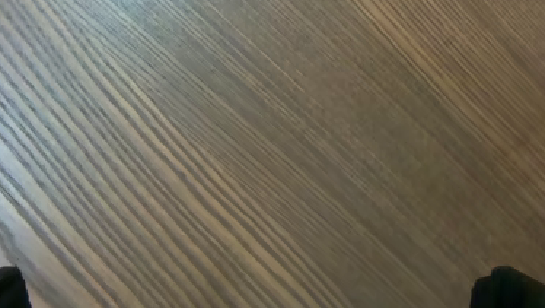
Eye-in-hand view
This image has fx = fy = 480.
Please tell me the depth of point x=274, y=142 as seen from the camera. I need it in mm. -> Depth: 275 mm.
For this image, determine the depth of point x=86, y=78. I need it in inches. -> Maybe 10.3 in.
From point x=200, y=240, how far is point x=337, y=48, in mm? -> Around 136 mm, point to point.
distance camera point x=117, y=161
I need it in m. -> About 0.268 m.
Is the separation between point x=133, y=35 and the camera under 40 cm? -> yes
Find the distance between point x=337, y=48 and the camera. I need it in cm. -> 27.4 cm.
